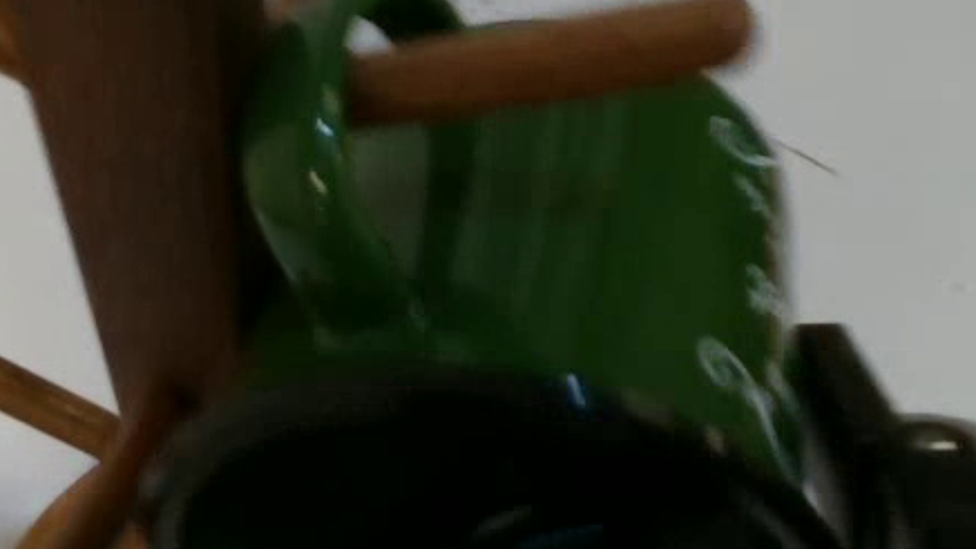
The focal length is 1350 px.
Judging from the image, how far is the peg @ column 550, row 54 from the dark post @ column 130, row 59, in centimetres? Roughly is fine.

Approx. 5 centimetres

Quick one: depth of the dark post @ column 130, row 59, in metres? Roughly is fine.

Approx. 0.15 metres

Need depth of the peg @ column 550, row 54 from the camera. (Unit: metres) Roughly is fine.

Approx. 0.15 metres

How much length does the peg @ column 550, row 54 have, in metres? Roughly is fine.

Approx. 0.05 metres

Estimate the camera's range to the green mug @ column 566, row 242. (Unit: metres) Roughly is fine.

Approx. 0.17 metres

